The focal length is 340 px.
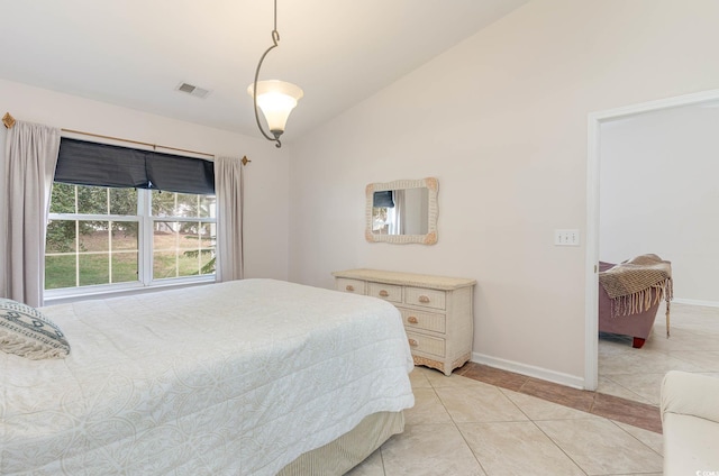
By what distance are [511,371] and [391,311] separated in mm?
1588

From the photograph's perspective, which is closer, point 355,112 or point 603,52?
point 603,52

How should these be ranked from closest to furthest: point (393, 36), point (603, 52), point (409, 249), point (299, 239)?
point (603, 52)
point (393, 36)
point (409, 249)
point (299, 239)

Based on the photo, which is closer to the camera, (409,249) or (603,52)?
(603,52)

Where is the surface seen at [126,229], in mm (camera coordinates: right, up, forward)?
(-2179, 79, 3215)

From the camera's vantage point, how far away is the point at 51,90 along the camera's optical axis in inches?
106

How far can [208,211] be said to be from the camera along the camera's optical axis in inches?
149

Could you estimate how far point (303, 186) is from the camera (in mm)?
4293

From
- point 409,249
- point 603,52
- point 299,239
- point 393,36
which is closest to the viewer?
point 603,52

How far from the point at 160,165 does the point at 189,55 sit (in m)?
1.18

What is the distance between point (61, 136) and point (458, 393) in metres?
3.61

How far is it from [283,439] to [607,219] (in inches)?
245

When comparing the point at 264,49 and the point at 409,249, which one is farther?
the point at 409,249

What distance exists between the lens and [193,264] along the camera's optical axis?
368 cm

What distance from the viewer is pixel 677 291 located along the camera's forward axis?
5.05 m

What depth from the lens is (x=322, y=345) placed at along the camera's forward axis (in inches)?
54.0

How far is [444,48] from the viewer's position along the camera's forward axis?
9.95ft

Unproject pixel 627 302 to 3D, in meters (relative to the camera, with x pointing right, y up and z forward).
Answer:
(2.45, -0.59, 3.14)

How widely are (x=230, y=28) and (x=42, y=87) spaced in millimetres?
1596

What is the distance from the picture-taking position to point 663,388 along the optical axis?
136cm

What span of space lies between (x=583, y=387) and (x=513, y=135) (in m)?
1.91

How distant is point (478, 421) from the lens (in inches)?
79.4

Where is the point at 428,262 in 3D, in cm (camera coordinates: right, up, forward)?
(64, -22, 320)
